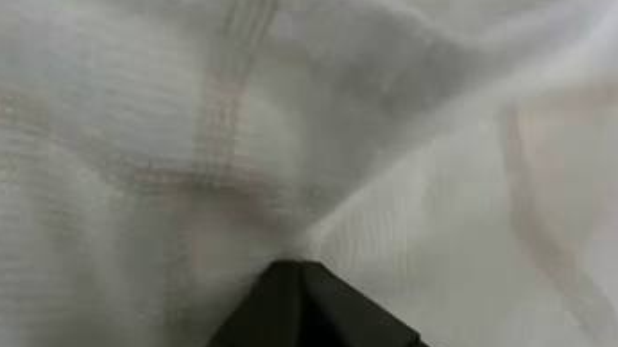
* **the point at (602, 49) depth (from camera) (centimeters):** 13.8
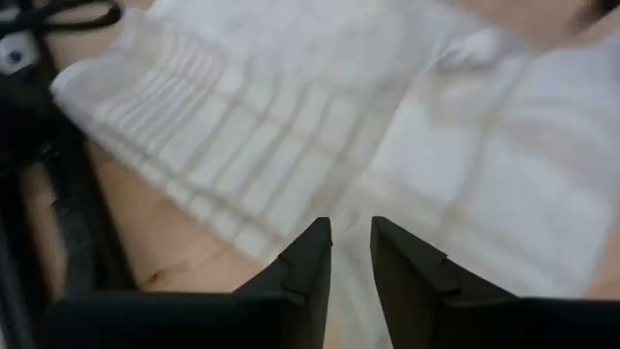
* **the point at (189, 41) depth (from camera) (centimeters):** 23.5
